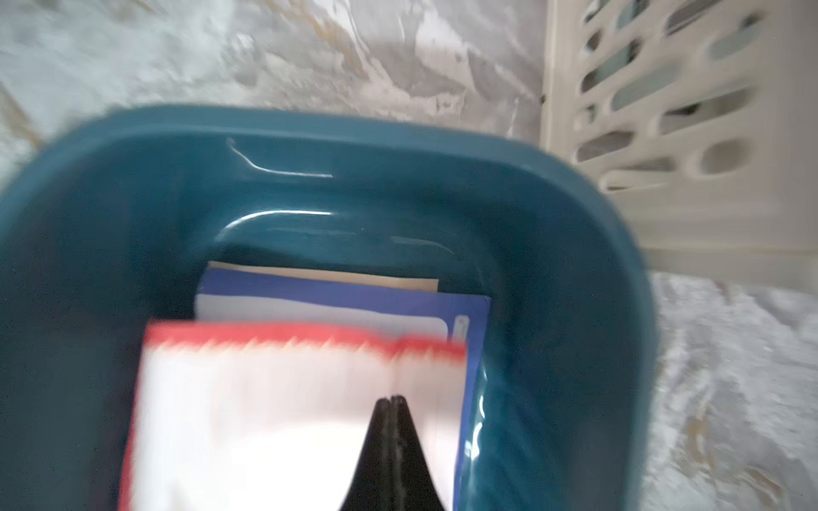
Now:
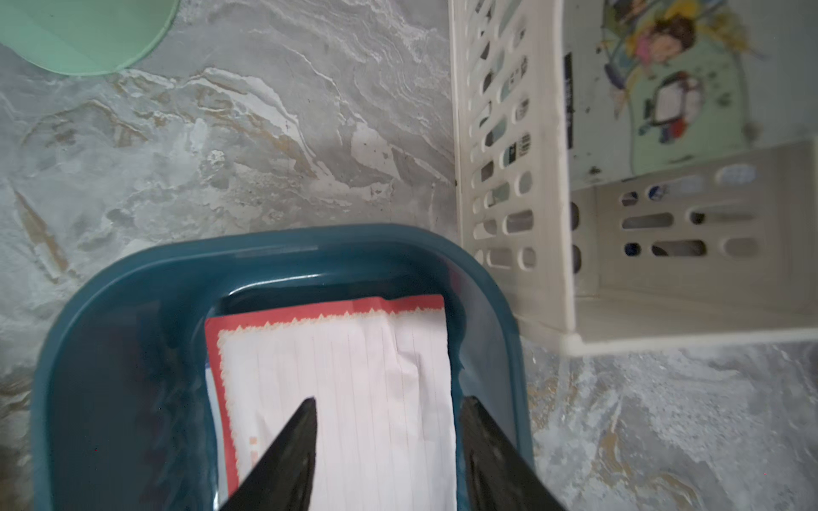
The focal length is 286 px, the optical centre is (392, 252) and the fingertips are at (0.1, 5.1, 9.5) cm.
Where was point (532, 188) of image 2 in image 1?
[750, 45]
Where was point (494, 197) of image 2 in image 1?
[623, 97]
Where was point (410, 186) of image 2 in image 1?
[486, 101]
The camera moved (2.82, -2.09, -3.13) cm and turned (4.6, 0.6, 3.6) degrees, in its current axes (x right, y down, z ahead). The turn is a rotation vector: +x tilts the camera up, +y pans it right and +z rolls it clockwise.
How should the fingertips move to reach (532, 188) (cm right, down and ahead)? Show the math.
Match in image 1: (750, 45)
Lens distortion: small
Corrected for the turn = (750, 45) rotated by (-4.6, -0.6, -3.6) degrees = (711, 60)
Shift in x = 711 − 532 = 179 px
Pixels from centre = 711 − 392 = 319 px
Depth = (focal length × move right − pixels from centre × move ahead) ÷ shift = (286 × 2.82 − 319 × (-3.13)) ÷ 179 = (806.52 − (-998.47)) ÷ 179 = 1804.99 ÷ 179 = 10.1 cm
Right of the camera ≈ 5.0 cm
Down from the camera ≈ -2.1 cm
Offset = (right, down, depth) − fingertips = (5.0, -2.1, 10.1) − (0.1, 5.1, 9.5) = (4.9, -7.2, 0.6) cm
Between the fingers? no
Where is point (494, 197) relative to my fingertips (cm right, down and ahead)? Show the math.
Match in image 1: (623, 97)
Lens distortion: small
Corrected for the turn = (623, 97) rotated by (-4.6, -0.6, -3.6) degrees = (600, 113)
Shift in x = 600 − 494 = 106 px
Pixels from centre = 600 − 392 = 208 px
Depth = (focal length × move right − pixels from centre × move ahead) ÷ shift = (286 × 2.82 − 208 × (-3.13)) ÷ 106 = (806.52 − (-651.04)) ÷ 106 = 1457.56 ÷ 106 = 13.8 cm
Right of the camera ≈ 4.9 cm
Down from the camera ≈ -2.5 cm
Offset = (right, down, depth) − fingertips = (4.9, -2.5, 13.8) − (0.1, 5.1, 9.5) = (4.8, -7.6, 4.3) cm
Between the fingers? no
